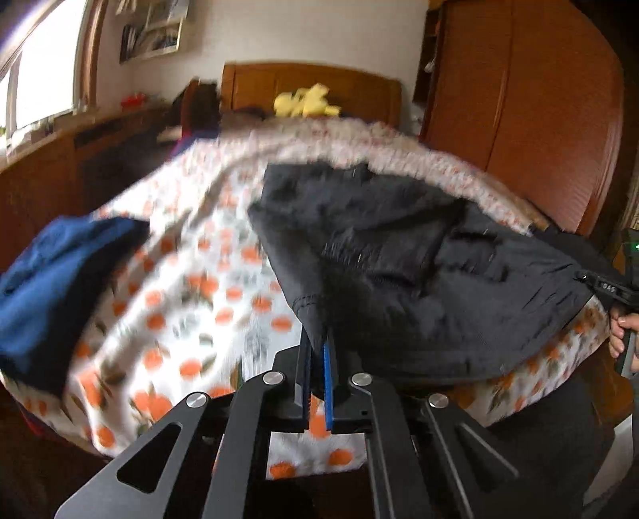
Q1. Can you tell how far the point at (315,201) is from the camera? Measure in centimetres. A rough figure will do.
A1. Its depth is about 47 cm.

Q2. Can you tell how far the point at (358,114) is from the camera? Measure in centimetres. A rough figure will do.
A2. Its depth is about 169 cm.

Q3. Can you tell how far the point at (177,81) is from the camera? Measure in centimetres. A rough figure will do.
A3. Its depth is about 134 cm.

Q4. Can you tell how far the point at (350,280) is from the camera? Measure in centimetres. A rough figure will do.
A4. Its depth is about 29 cm.

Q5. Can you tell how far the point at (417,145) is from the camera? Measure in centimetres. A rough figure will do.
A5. Its depth is about 139 cm.

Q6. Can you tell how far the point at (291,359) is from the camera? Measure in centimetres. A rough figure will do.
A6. Its depth is about 9 cm.

